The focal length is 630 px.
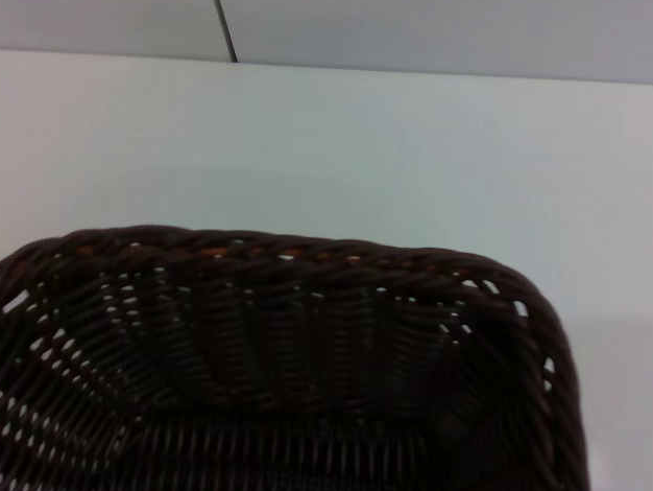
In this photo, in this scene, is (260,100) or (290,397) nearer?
(290,397)

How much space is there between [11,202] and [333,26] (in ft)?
0.665

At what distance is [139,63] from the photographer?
402mm

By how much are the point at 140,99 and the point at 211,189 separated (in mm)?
84

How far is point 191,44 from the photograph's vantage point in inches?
15.24

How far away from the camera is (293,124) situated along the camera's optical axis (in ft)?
1.229

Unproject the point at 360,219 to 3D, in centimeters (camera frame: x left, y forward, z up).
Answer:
(-1.8, 33.8, 1.4)

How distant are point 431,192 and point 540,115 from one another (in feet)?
0.287

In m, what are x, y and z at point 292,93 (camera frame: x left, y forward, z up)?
(0.021, 0.389, 0.093)

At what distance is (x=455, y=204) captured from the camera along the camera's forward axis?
0.342 m

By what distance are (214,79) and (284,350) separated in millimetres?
202

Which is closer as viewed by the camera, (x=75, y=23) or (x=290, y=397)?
(x=290, y=397)

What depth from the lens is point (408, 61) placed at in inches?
15.11

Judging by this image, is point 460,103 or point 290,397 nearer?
point 290,397

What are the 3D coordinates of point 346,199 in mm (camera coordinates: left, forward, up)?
(-11, 345, 25)

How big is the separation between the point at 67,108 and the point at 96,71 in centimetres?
3.3

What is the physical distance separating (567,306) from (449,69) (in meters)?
0.163

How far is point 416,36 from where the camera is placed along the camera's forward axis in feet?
1.197

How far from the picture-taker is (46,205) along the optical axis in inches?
13.65

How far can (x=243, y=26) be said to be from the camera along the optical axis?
0.368 meters

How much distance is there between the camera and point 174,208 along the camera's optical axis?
0.342 metres
